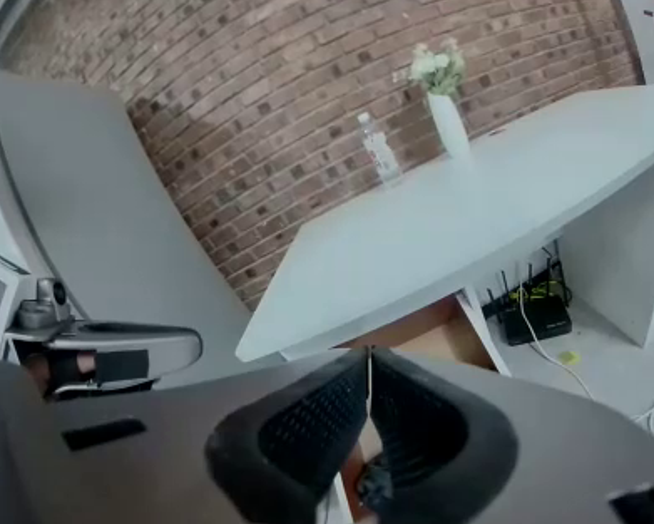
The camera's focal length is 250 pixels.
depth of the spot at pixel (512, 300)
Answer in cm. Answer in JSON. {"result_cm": 87.6}
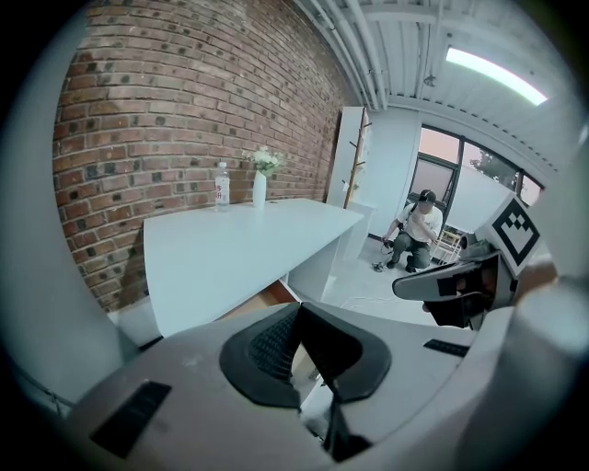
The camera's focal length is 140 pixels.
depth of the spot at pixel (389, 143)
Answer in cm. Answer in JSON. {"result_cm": 207.7}
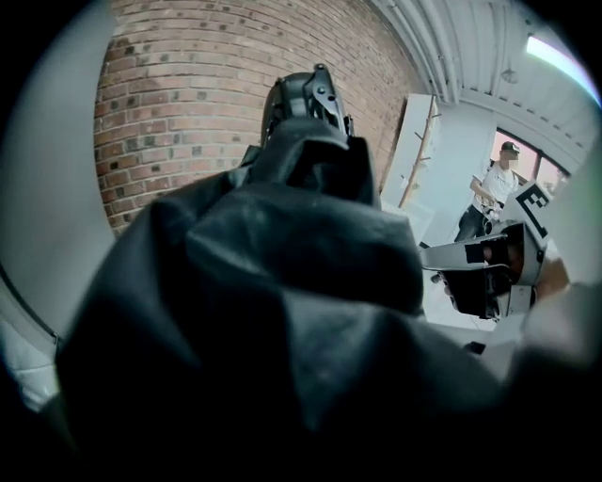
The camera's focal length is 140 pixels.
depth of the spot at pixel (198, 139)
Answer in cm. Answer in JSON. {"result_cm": 42.0}
